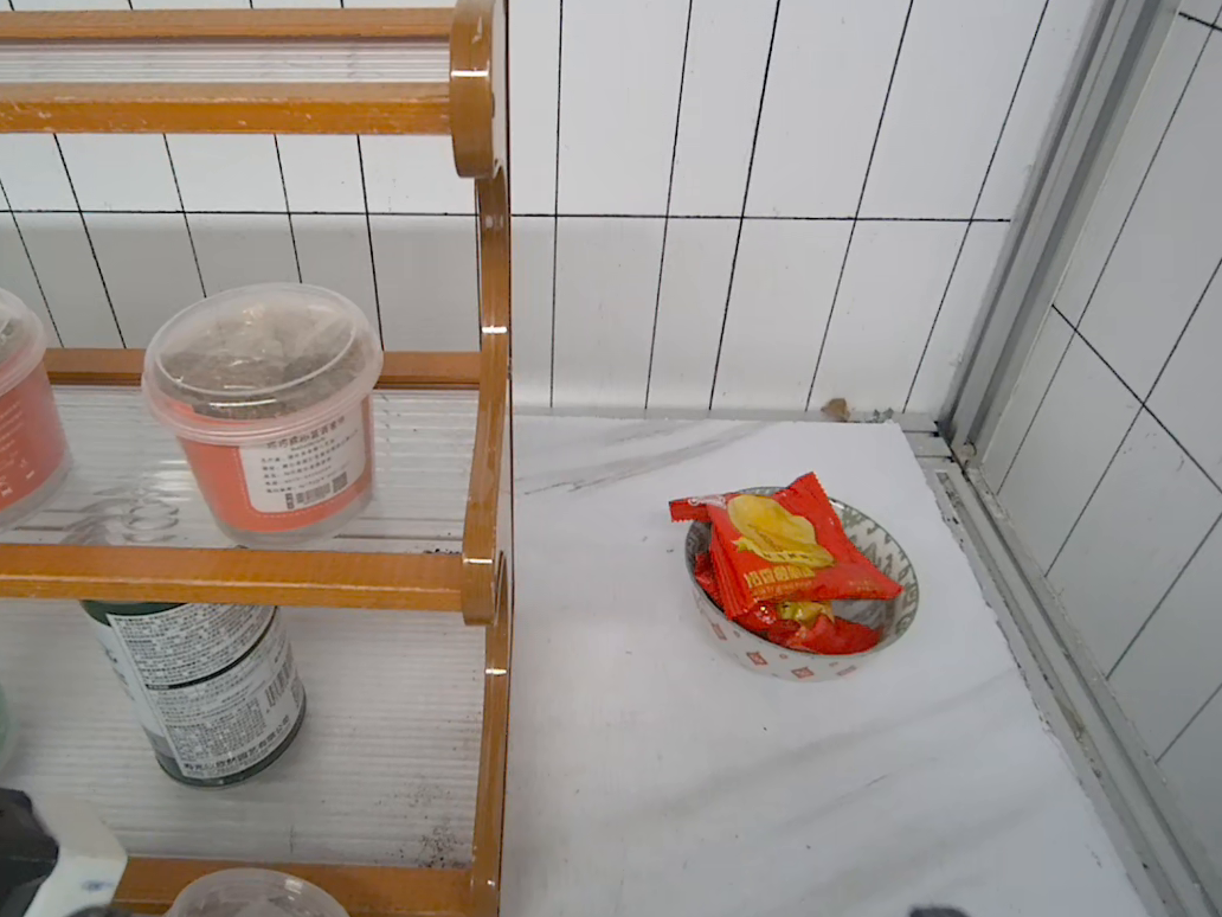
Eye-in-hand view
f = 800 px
In three-dimensional space, how far apart are the white-lidded jar seen at <268, 360> and the small patterned bowl seen at <765, 656>?
10.6 inches
I want the one farther from the camera, the small patterned bowl or the white-lidded jar seen at <268, 360>.
The small patterned bowl
Find the true width of the white-lidded jar seen at <268, 360>.
2.8 inches
